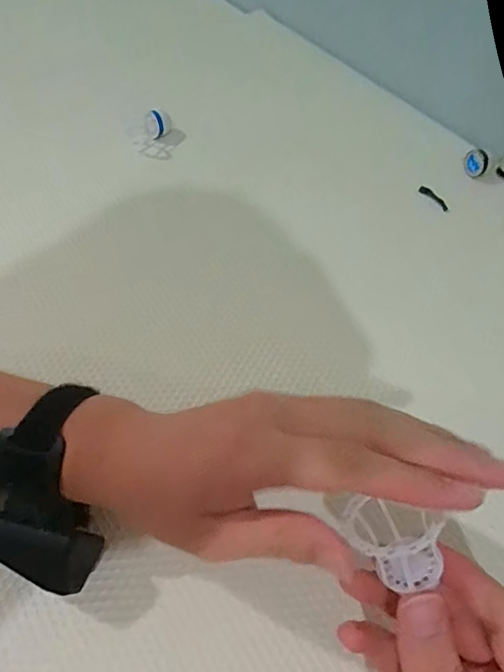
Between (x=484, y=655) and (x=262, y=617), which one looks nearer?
(x=484, y=655)

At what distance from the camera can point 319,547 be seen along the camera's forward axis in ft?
0.607

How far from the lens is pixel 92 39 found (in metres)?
0.944

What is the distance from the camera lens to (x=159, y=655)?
0.833 feet

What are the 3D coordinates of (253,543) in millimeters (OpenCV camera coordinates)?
(1, 86, 194)

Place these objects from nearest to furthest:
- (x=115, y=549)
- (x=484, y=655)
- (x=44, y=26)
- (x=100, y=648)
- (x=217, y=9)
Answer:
1. (x=484, y=655)
2. (x=100, y=648)
3. (x=115, y=549)
4. (x=217, y=9)
5. (x=44, y=26)

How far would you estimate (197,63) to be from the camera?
2.981ft

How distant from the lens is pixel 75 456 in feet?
0.772

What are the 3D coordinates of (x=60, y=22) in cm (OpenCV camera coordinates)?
(-34.2, -56.0, 83.7)

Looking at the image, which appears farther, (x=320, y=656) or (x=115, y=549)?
(x=115, y=549)

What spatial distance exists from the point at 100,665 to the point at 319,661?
11.8 cm

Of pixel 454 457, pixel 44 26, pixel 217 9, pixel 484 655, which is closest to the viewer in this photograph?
pixel 454 457

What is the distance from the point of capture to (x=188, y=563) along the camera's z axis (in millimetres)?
277

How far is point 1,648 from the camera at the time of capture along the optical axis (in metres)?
0.253

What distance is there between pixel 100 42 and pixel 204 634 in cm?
107.8

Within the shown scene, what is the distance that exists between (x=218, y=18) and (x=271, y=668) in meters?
0.851

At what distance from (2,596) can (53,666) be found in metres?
0.048

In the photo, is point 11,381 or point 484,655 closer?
point 484,655

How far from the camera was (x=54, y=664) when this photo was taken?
250 mm

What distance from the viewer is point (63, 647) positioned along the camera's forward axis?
10.03 inches

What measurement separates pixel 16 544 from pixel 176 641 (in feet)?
0.335

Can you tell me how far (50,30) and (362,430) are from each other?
958mm

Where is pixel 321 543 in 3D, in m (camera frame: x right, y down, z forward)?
(0.028, 0.082, 0.185)
